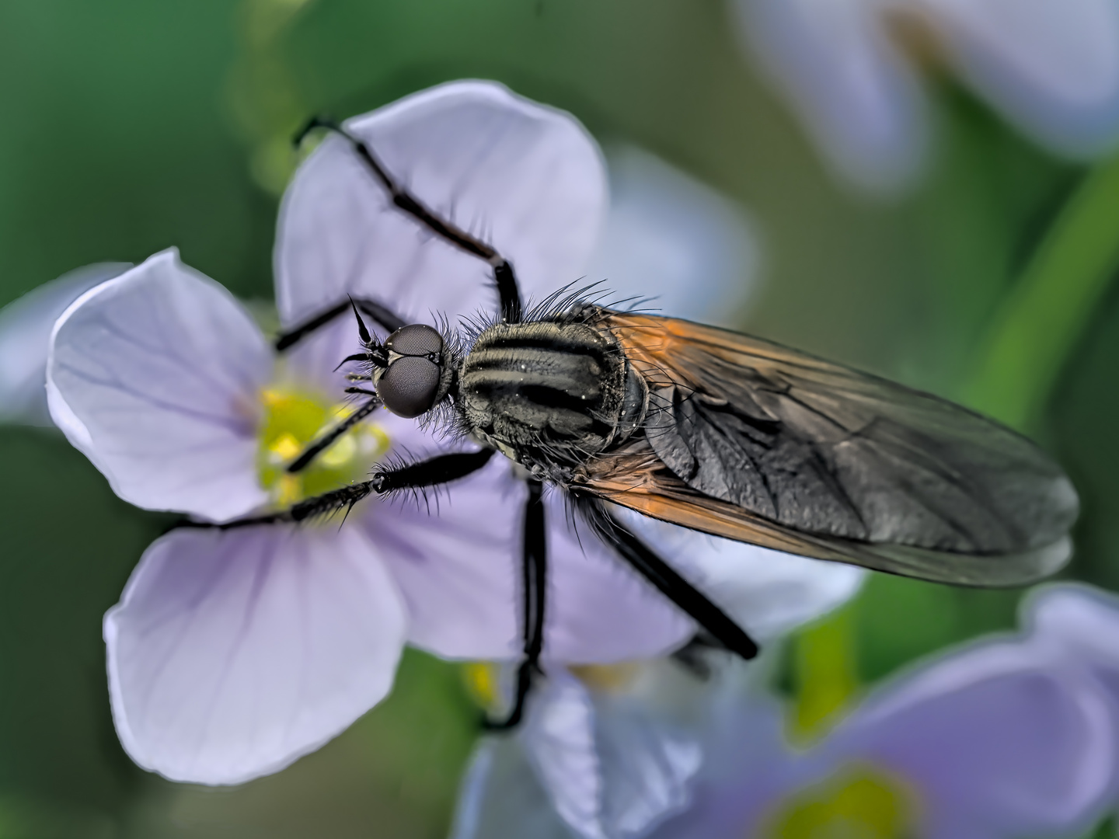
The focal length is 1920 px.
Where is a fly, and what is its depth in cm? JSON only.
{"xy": [691, 444], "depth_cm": 3.6}
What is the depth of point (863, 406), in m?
0.036
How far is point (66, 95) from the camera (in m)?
0.038
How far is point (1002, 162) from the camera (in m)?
0.047
